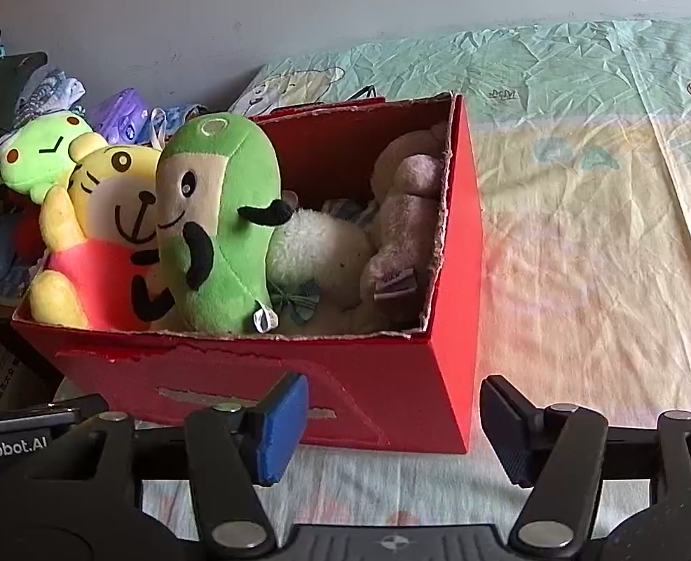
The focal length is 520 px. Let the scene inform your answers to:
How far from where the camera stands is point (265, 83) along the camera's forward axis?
28.71 inches

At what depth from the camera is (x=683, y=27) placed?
1.724ft

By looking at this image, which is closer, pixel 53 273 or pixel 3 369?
pixel 53 273

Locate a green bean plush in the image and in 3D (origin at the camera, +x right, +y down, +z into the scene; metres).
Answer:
(219,221), at (-0.066, -0.030, 0.267)

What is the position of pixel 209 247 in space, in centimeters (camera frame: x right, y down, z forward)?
(-6.6, -1.5, 24.6)

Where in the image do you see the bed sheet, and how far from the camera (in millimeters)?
(677, 221), 356 millimeters

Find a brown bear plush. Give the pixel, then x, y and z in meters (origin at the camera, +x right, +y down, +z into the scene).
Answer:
(404, 213), at (0.031, -0.035, 0.270)

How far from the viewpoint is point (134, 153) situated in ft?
1.20

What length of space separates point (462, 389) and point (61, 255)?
281 millimetres

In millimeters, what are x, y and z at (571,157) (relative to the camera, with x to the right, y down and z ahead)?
(206, -112, 439)

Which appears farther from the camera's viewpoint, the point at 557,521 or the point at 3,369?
the point at 3,369

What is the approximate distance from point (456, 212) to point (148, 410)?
262 millimetres

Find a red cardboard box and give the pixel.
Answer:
[452,354]

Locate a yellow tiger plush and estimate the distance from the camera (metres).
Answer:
[102,221], 0.340 metres

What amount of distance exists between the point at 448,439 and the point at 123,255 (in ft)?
0.81

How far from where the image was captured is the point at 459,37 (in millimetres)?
661

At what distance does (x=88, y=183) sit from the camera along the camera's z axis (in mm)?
338

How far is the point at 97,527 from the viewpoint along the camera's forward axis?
57 millimetres

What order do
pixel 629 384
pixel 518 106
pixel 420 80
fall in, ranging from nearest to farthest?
pixel 629 384 < pixel 518 106 < pixel 420 80

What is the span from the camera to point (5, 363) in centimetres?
128.7

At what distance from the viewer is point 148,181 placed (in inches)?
14.18

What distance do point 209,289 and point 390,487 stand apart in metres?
0.16

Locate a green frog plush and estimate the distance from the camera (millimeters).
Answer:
[38,147], 572 millimeters
